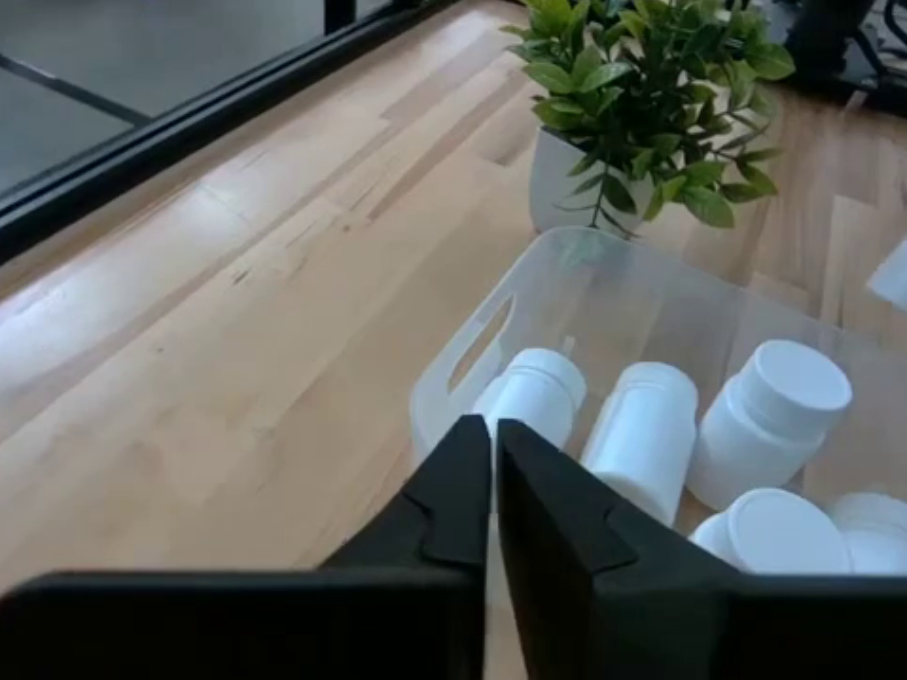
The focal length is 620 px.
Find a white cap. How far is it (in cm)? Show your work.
Position in the image: (792, 387)
Opposite edges: (750, 357), (833, 422)
Apparent span = √((833 − 750)² + (422 − 357)²) = 105 px
Actual span ≈ 3.7 cm
Distance = focal length × actual span / apparent span = 620 × 3.7 / 105 = 21.8 cm
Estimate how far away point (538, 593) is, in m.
0.075
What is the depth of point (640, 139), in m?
0.317
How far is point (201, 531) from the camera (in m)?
0.241
